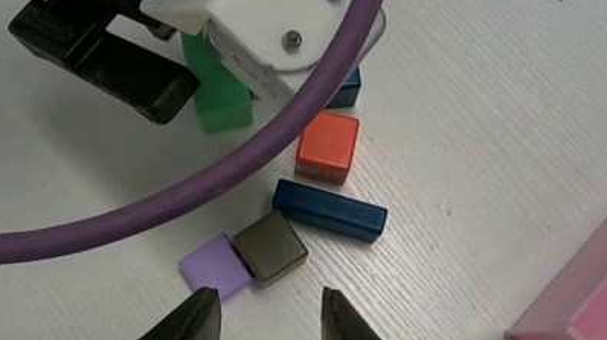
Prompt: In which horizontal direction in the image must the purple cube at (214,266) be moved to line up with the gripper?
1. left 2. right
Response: 2.

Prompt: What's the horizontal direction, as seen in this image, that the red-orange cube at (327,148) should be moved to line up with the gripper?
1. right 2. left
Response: 2.

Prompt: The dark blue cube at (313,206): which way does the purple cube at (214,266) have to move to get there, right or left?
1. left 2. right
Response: 2.

